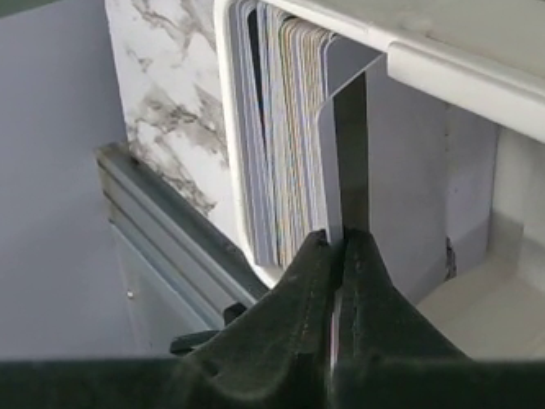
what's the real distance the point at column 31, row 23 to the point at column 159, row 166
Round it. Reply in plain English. Best guess: 13 centimetres.
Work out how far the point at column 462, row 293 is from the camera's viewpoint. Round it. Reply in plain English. About 19 centimetres from the camera.
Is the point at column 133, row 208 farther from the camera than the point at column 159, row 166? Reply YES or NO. YES.
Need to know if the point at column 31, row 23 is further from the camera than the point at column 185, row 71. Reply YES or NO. YES.
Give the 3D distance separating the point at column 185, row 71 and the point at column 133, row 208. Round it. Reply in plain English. Around 18 centimetres, point to point.
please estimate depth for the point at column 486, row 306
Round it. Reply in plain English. 18 centimetres.
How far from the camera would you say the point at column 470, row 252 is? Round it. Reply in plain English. Its depth is about 19 centimetres.
